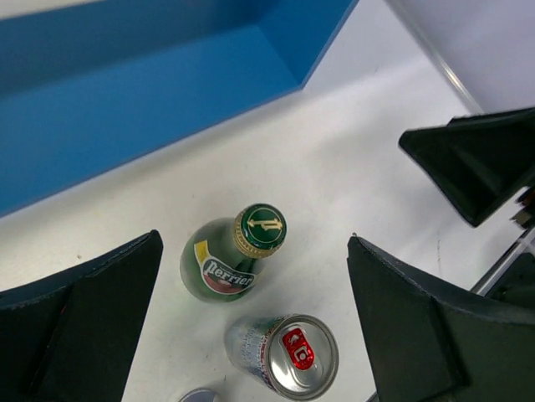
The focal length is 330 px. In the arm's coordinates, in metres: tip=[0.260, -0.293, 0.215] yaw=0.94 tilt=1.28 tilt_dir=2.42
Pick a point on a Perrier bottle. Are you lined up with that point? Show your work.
Perrier bottle: pixel (220, 270)
Going straight down, the gripper lands at: (237, 256)
Error right in the picture ~ -0.001 m
Error up in the picture ~ 0.000 m
Picture right, in the arm's axes = (cos(yaw), sin(yaw)) = (cos(0.94), sin(0.94)) = (0.590, 0.808)
Picture up, in the arm's axes = (-sin(yaw), cos(yaw)) = (-0.808, 0.590)
Move = error right * picture right + error up * picture up = -0.001 * (0.590, 0.808) + 0.000 * (-0.808, 0.590) = (-0.001, -0.001) m
New position = tip + move = (0.260, -0.293) + (-0.001, -0.001) = (0.259, -0.294) m
Length of the move = sqrt((-0.001)**2 + (-0.001)**2) = 0.001 m
Lined up (within 0.02 m)? 0.001 < 0.02, so yes
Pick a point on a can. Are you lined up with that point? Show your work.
Can: pixel (288, 352)
Going straight down, the gripper lands at: (237, 256)
Error right in the picture ~ 0.045 m
Error up in the picture ~ -0.049 m
Picture right, in the arm's axes = (cos(yaw), sin(yaw)) = (cos(0.94), sin(0.94)) = (0.590, 0.808)
Picture up, in the arm's axes = (-sin(yaw), cos(yaw)) = (-0.808, 0.590)
Move = error right * picture right + error up * picture up = 0.045 * (0.590, 0.808) + (-0.049) * (-0.808, 0.590) = (0.066, 0.007) m
New position = tip + move = (0.260, -0.293) + (0.066, 0.007) = (0.326, -0.286) m
Length of the move = sqrt(0.066**2 + 0.007**2) = 0.066 m
Lined up (within 0.02 m)? 0.066 >= 0.02, so no
